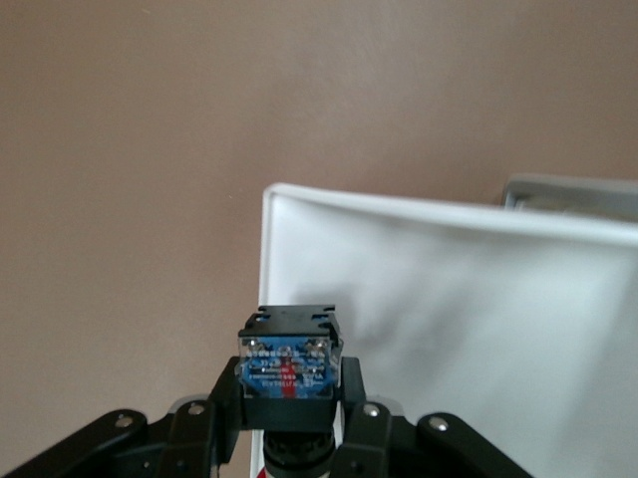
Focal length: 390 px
Please tell me whether the drawer at x=459, y=319 or the spot at pixel x=159, y=149 is farther from the camera.
=> The spot at pixel x=159, y=149.
Is the spot at pixel x=484, y=70 less than 700 millimeters out from the lens?
=> Yes.
Depth-wise, the spot at pixel x=471, y=402 or the spot at pixel x=92, y=64: which comes first?
=> The spot at pixel x=471, y=402.
is the spot at pixel x=120, y=341 nearer to camera compared to the spot at pixel x=425, y=353
=> No.
